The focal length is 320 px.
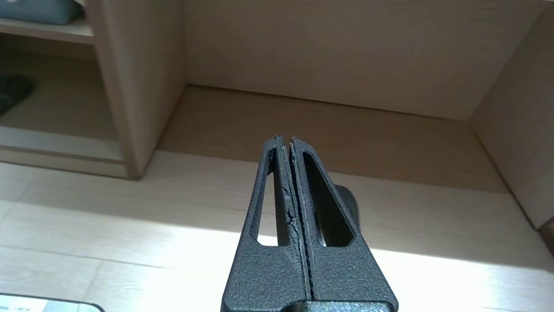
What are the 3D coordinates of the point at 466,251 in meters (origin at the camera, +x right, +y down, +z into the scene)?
(0.515, 0.259, 0.884)

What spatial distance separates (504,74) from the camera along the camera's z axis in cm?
115.8

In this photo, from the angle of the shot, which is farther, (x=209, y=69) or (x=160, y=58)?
(x=209, y=69)

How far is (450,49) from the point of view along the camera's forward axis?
1.135 metres

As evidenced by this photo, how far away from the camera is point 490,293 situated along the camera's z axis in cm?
80.4

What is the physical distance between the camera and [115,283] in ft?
2.283

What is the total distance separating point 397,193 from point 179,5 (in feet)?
3.062

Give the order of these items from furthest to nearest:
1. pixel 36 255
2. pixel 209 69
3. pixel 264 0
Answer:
1. pixel 209 69
2. pixel 264 0
3. pixel 36 255

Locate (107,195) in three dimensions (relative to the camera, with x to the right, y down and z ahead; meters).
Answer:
(-0.472, 0.108, 0.860)

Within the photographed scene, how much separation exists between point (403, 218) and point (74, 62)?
127.0 cm

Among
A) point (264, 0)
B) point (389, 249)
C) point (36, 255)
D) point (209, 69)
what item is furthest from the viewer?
point (209, 69)

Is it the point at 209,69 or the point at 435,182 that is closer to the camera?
the point at 435,182

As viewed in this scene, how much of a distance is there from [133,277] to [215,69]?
32.28 inches

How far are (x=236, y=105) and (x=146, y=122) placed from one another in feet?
1.345

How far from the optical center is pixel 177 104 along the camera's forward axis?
118.1 centimetres

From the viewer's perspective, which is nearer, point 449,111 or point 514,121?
point 514,121

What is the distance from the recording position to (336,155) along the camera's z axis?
1091 mm

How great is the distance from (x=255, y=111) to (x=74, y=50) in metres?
0.724

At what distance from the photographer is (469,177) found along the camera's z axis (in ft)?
3.598

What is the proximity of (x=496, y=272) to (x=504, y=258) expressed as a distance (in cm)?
6.1

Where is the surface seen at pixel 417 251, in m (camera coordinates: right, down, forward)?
(0.376, 0.254, 0.867)

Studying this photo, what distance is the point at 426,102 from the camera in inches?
50.59

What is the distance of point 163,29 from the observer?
923mm
